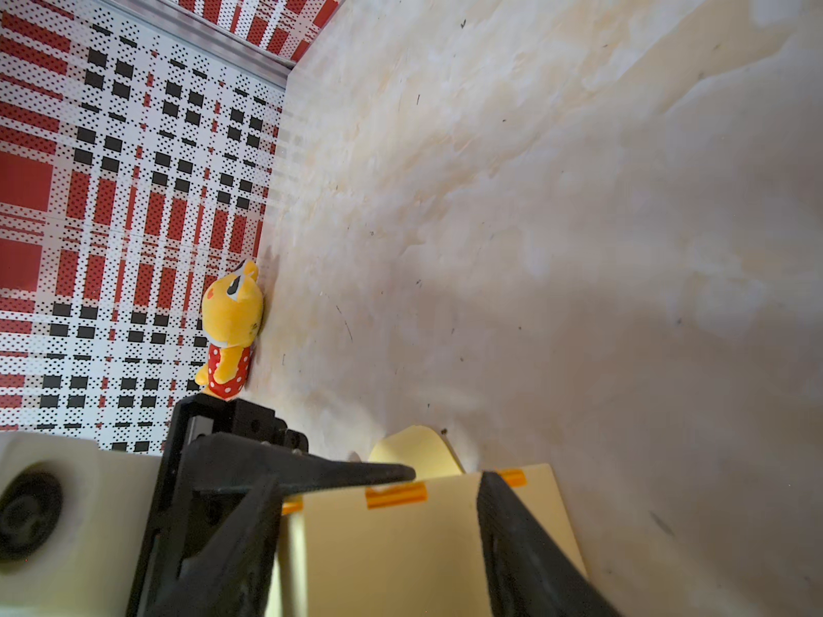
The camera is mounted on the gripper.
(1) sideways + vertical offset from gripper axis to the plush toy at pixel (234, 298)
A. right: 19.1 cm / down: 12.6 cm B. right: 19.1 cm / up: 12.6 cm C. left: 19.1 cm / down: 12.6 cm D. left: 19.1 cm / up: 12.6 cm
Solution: C
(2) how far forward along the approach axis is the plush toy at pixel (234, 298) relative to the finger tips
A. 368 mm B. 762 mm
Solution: A
